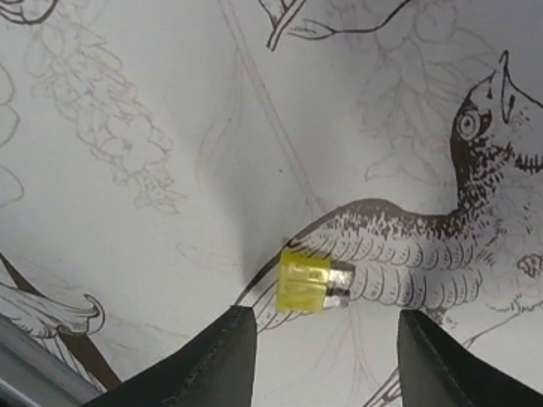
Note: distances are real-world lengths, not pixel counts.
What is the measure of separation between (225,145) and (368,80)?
0.034m

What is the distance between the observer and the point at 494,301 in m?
0.143

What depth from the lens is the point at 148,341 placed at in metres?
0.180

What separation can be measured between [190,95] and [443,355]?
71mm

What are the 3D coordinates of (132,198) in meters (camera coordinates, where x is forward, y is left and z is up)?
(0.143, 0.033, 0.001)

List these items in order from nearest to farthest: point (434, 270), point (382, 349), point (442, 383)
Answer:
point (442, 383) < point (434, 270) < point (382, 349)

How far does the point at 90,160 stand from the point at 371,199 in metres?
0.064

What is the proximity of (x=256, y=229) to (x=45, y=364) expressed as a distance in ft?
0.352

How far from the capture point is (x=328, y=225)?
0.137m

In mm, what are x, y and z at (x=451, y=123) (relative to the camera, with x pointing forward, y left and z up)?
(114, -36, 16)

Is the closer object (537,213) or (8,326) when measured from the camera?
(537,213)

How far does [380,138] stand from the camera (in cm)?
12.0

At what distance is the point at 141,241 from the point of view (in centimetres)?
15.2

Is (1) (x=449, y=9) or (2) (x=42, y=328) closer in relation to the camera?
(1) (x=449, y=9)

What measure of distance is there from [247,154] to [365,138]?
1.02 inches

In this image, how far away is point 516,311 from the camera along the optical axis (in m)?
0.144

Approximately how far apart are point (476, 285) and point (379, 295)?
0.025 m

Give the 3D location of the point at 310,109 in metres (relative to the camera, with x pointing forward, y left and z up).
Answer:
(0.119, -0.008, 0.019)

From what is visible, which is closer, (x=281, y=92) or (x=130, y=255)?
(x=281, y=92)

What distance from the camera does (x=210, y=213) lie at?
0.142 metres

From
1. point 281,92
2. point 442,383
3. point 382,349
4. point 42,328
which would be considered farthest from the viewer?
point 42,328

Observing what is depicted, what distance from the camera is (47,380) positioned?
211 mm

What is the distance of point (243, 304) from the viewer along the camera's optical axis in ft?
0.528
